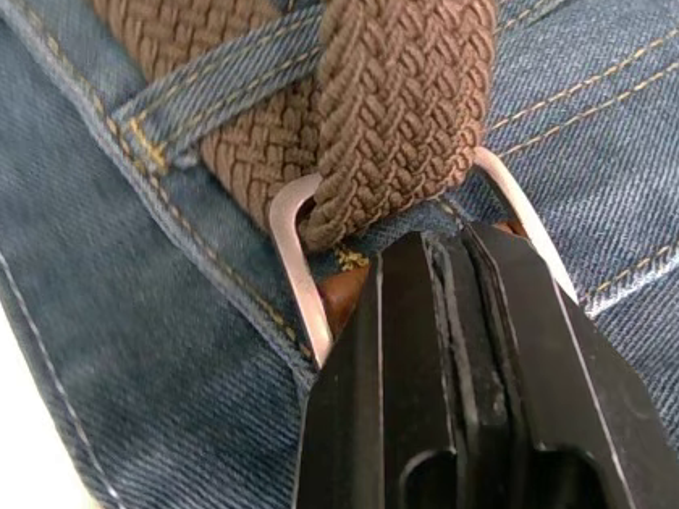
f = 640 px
depth diff pixel (375, 15) - pixel (461, 453) (inches)	0.9
depth diff pixel (13, 472) - pixel (366, 155) (inches)	1.0
measured depth of the buckle at (311, 254) (inches)	4.3
pixel (330, 236) camera range (inches)	4.1
